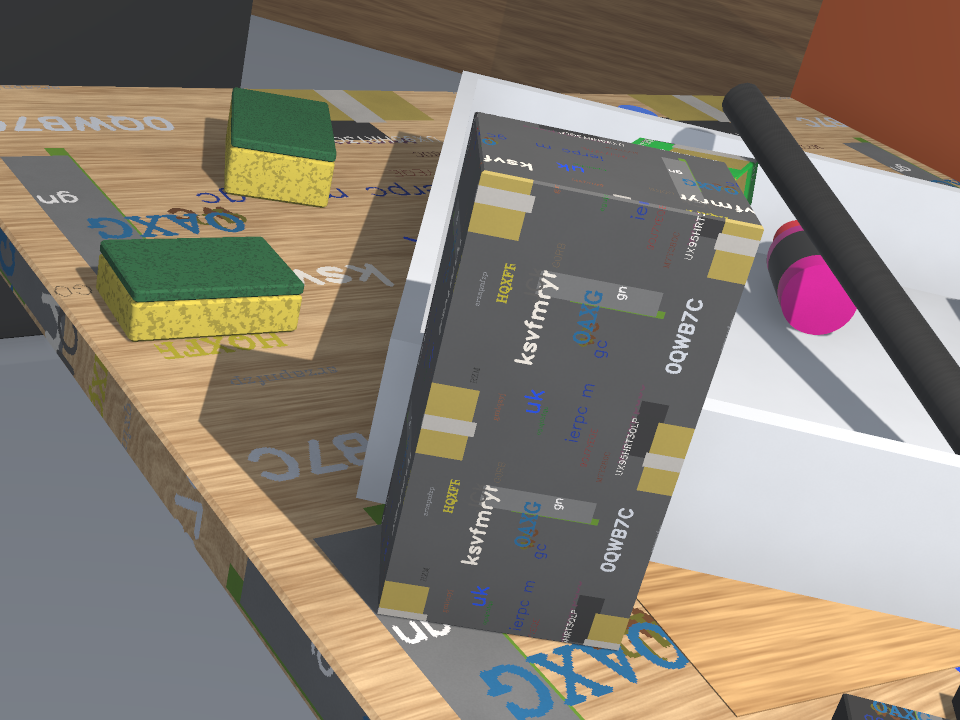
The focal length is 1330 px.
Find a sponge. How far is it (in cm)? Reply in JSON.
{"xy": [197, 287], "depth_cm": 61.9}
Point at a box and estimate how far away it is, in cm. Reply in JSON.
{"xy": [559, 380], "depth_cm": 44.0}
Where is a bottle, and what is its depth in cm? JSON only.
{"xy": [806, 283], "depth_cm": 78.2}
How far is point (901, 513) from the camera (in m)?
0.534
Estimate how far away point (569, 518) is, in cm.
46.7
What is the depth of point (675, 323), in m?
0.432
